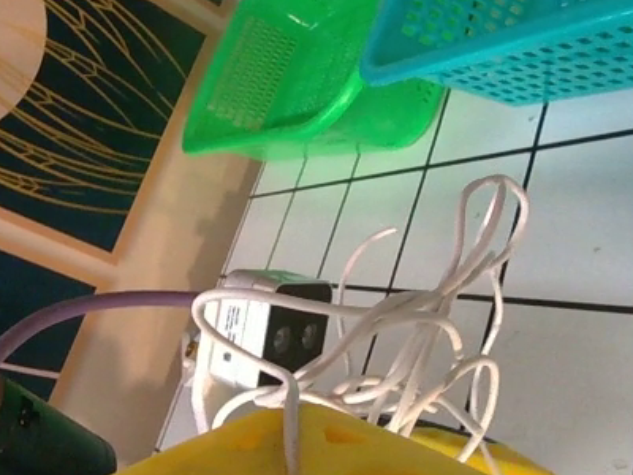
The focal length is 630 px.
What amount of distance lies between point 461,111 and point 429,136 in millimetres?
33

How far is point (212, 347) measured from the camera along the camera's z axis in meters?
0.230

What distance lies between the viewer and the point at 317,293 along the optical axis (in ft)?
0.792

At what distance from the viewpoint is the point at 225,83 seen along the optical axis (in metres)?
0.744

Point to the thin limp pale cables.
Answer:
(404, 331)

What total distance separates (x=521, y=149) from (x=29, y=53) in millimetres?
559

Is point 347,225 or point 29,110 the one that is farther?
point 29,110

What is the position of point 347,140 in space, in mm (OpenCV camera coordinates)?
(24, -78, 503)

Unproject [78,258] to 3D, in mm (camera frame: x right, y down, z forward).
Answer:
(-277, 25, 712)

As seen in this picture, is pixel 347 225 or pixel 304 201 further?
pixel 304 201

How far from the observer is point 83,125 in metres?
0.718

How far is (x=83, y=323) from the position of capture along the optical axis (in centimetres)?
71.3

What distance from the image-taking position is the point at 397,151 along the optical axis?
0.524 meters

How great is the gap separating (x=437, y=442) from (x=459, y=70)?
21.7 cm

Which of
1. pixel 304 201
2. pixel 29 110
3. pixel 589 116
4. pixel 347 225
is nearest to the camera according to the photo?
pixel 589 116

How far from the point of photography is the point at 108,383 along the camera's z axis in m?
0.727

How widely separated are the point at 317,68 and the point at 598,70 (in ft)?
1.410

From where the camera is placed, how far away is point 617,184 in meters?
0.341
